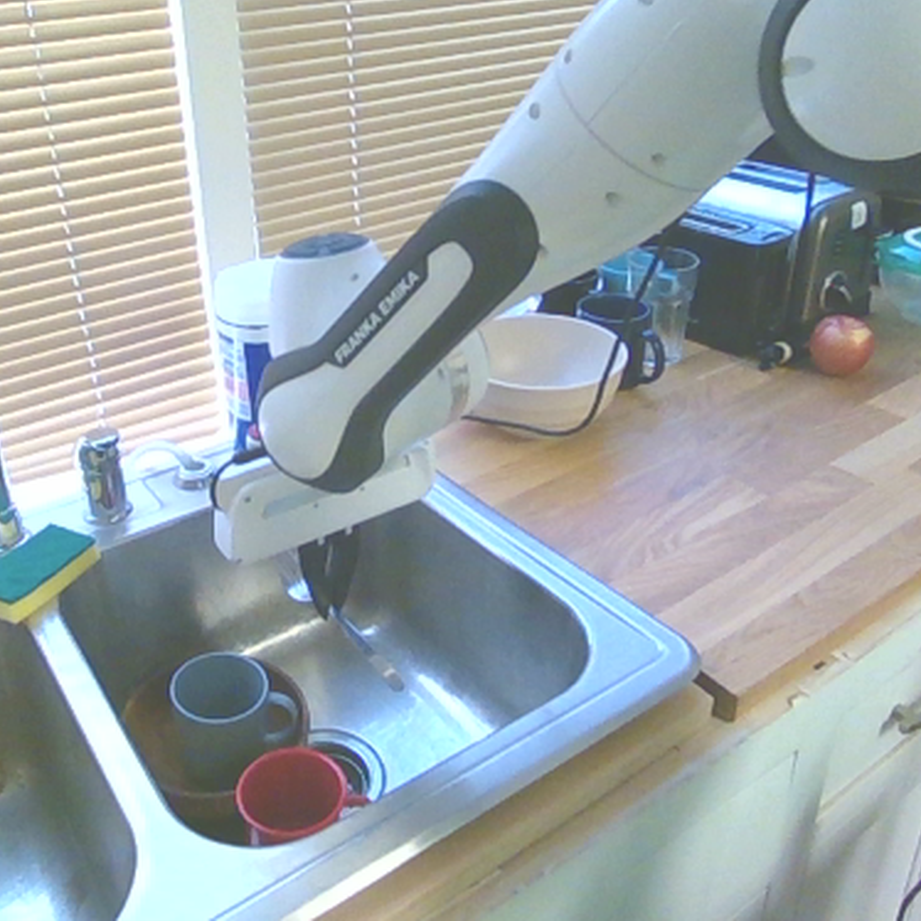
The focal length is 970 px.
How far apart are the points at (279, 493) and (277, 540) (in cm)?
4.4
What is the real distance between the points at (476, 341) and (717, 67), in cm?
28.6
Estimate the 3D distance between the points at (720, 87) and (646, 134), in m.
0.039
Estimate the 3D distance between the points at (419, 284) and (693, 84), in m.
0.174
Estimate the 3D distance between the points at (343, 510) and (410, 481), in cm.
6.8
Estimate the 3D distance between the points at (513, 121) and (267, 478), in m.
0.361
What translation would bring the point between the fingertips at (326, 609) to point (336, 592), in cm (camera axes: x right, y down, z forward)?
0.9, -2.0, -1.8
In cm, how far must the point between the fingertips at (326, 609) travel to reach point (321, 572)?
5.6
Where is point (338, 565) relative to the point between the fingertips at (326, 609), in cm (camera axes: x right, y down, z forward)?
1.1, -4.7, -2.8
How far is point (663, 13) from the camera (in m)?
0.450
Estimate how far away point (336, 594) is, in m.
0.860
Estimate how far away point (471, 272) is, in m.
0.521
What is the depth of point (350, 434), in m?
0.598
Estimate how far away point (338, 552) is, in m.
0.842
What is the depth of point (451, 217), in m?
0.524
